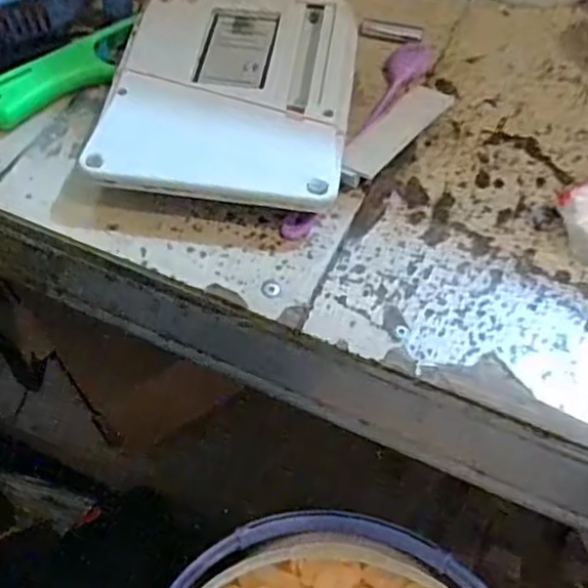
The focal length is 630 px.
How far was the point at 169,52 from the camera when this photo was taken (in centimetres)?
42.5

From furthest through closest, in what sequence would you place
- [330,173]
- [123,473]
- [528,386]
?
1. [123,473]
2. [330,173]
3. [528,386]

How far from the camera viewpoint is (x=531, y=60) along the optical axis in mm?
492

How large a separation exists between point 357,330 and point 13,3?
317 millimetres

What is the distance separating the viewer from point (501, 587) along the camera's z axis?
677 millimetres

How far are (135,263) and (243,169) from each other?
0.267 ft

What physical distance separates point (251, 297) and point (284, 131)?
103 millimetres

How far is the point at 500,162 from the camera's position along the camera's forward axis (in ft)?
1.43

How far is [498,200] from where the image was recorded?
0.41 meters

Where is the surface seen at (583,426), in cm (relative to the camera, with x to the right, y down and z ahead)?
(13.7, 6.7, 33.4)

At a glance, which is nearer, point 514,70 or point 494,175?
point 494,175

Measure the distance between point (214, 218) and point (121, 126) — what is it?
7.8 cm

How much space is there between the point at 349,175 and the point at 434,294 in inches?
3.59

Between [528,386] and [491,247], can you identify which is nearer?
[528,386]

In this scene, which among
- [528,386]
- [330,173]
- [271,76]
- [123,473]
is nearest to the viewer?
[528,386]

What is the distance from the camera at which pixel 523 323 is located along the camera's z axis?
1.202 ft

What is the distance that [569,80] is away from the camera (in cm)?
48.2

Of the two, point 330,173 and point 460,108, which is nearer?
point 330,173

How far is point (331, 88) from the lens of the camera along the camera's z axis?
1.380 ft

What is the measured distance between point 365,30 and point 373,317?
0.24 metres

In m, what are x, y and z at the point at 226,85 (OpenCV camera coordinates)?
(-0.046, -0.127, 0.417)

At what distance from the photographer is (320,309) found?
357 mm

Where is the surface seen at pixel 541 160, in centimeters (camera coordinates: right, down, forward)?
(14.5, -7.7, 43.9)
